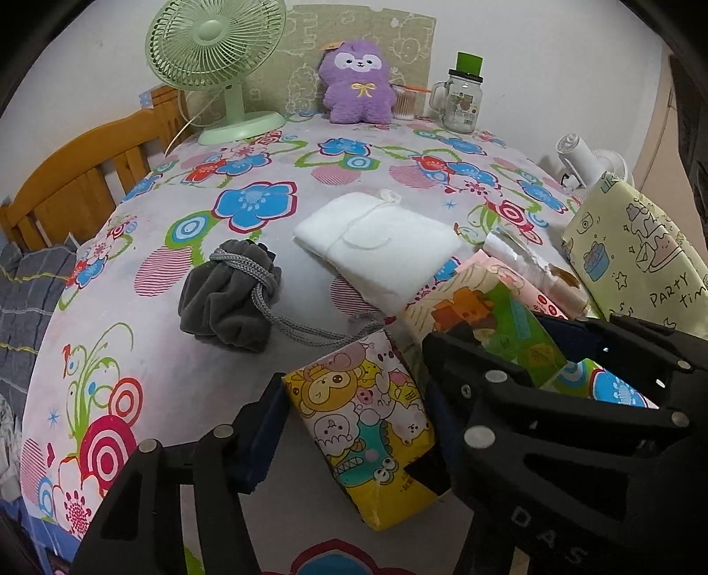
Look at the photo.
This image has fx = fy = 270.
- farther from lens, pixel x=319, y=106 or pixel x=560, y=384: pixel x=319, y=106
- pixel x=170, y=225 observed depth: 205 millimeters
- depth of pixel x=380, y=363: 107 millimeters
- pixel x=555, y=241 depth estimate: 222 millimeters
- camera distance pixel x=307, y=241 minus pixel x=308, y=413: 74 millimeters
